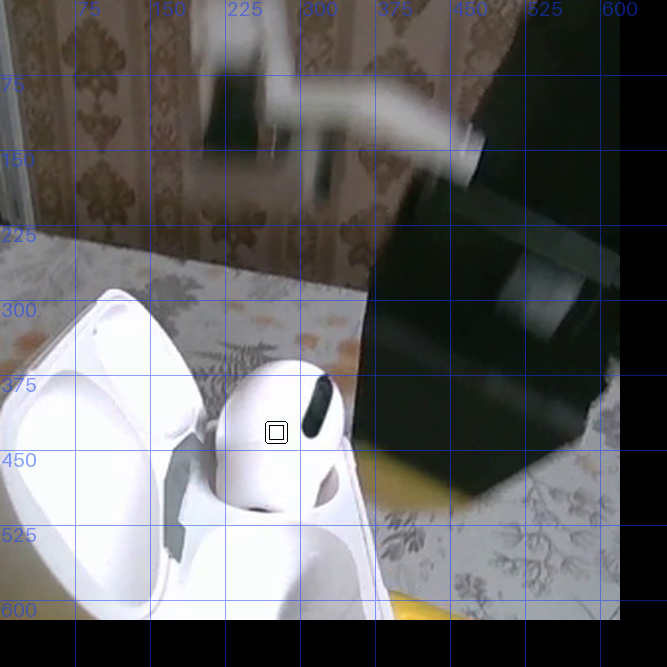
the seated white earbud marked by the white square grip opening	0.6in
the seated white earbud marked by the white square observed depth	3.4in
